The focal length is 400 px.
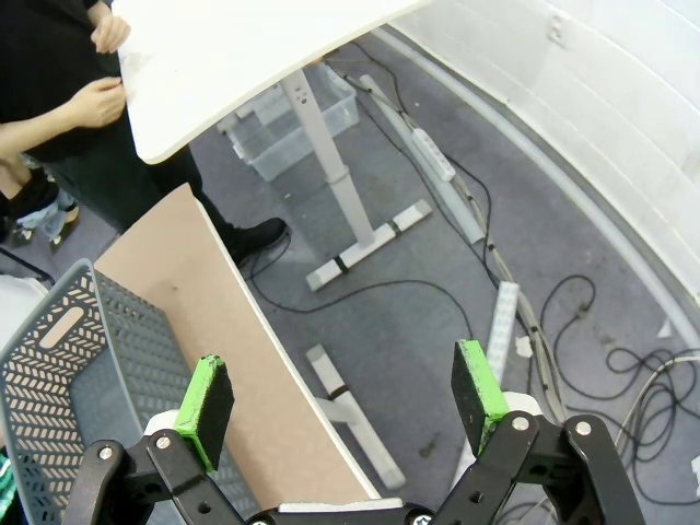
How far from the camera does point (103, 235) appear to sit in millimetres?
1829

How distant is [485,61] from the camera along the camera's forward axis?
1317 mm

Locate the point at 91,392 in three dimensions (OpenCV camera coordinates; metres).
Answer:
(-0.329, 0.151, 0.417)

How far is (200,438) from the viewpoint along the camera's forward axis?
9.8cm

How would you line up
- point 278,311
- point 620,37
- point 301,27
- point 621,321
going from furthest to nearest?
point 278,311 → point 621,321 → point 620,37 → point 301,27

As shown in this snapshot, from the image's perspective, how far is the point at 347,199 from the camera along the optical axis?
1.093 meters

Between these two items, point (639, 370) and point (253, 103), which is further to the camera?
point (253, 103)

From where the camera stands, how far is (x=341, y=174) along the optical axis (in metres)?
0.980

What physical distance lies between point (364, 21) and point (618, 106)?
0.782 meters

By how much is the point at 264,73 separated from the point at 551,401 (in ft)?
3.717

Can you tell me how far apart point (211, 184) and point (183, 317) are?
145.4 centimetres

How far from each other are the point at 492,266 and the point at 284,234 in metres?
0.775

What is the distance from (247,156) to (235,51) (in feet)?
3.328

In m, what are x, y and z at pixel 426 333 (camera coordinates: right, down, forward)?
(0.242, 0.191, 1.252)

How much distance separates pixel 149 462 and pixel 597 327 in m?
1.318

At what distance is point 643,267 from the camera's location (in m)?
1.094

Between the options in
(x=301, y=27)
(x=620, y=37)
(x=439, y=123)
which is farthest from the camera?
(x=439, y=123)

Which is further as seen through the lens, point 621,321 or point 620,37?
point 621,321

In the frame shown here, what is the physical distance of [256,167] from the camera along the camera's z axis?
155.3 centimetres

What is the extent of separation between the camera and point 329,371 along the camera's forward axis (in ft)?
4.174

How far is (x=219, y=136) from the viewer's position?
6.051 feet

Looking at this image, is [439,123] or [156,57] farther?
[439,123]

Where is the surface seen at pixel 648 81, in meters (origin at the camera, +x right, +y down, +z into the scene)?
(0.735, -0.473, 0.699)
